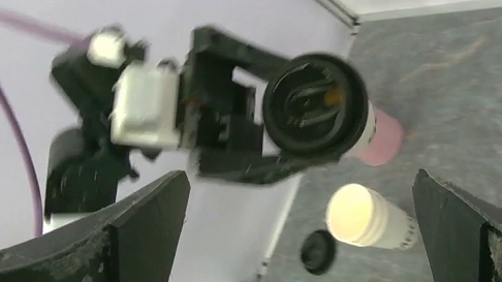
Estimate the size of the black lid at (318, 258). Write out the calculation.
Real size ≈ 8.5 cm
Edge pixels: (318, 230), (318, 275)
Size in the image = 275 − 230 = 45 px
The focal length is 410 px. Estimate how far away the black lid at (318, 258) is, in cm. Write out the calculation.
Distance = focal length × real size ÷ size in the image = 410 × 8.5 ÷ 45 = 77.4 cm
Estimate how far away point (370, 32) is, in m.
0.972
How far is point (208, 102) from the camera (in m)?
0.326
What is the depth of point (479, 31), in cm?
74.1
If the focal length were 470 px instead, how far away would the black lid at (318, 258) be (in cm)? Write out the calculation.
Distance = focal length × real size ÷ size in the image = 470 × 8.5 ÷ 45 = 88.8 cm
